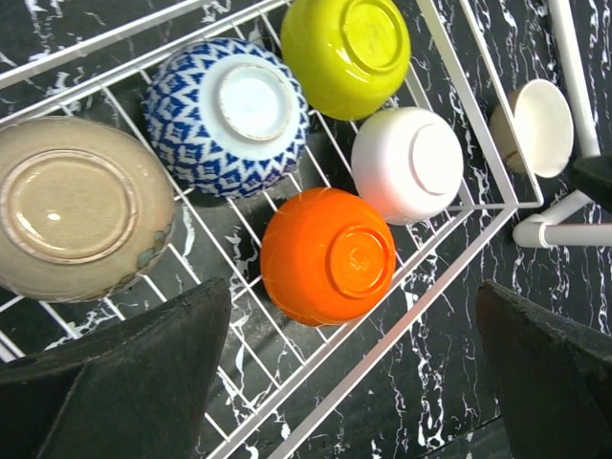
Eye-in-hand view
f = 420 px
the on-screen vertical direction for getting the rack located at (x=223, y=28) to the orange-rimmed bowl located at (x=327, y=244) is down
The horizontal direction the white bowl located at (x=405, y=150) must move in the image to reach the rack located at (x=223, y=28) is left.
Carrying the white bowl located at (x=405, y=150) to the tan bowl located at (x=68, y=206) means a horizontal move to the left in the frame.
Along the image's vertical axis, the orange-rimmed bowl located at (x=327, y=244) is displaced from the white bowl located at (x=405, y=150) in this direction: down.
Which way the orange-rimmed bowl located at (x=327, y=244) moves to reach the rack located at (x=223, y=28), left or right in the image: left.
the white bowl located at (x=405, y=150) is the destination; in depth from the camera, the tan bowl located at (x=68, y=206) goes farther
Pushing the rack located at (x=223, y=28) to the tan bowl located at (x=68, y=206) moves it, in depth from the camera, closer
